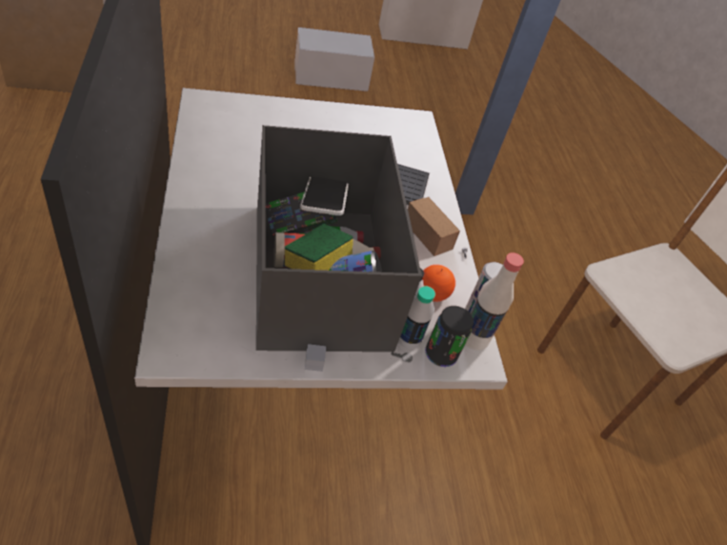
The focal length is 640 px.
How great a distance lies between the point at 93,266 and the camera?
3.072 ft

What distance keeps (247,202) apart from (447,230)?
44.5cm

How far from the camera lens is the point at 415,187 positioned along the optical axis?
4.988ft

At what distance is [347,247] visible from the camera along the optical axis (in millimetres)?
1138

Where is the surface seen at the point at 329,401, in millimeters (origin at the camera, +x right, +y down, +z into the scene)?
(-114, 431, 2121)

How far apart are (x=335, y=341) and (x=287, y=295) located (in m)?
0.16

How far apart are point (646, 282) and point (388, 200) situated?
1215 mm

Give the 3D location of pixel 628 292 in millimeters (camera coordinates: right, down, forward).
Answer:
(855, 66, 2045)

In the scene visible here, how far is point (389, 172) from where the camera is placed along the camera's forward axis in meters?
1.28

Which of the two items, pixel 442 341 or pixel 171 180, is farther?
pixel 171 180

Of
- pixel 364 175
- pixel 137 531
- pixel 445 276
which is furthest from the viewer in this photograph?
pixel 137 531

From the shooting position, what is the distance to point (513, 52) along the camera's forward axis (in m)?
2.29

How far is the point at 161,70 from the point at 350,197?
23.44 inches

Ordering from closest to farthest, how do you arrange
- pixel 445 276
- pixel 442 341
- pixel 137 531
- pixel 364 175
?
pixel 442 341, pixel 445 276, pixel 364 175, pixel 137 531

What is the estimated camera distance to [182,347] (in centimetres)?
113.5

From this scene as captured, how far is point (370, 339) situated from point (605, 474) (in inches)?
53.26

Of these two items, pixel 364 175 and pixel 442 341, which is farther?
pixel 364 175

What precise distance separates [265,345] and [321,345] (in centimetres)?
10.2

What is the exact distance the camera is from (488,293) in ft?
3.75

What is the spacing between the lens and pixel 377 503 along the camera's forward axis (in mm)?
1916

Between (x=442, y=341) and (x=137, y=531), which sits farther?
(x=137, y=531)

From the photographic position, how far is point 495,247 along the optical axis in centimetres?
277.0

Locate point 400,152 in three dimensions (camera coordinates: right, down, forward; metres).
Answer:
(0.095, -0.306, 1.629)
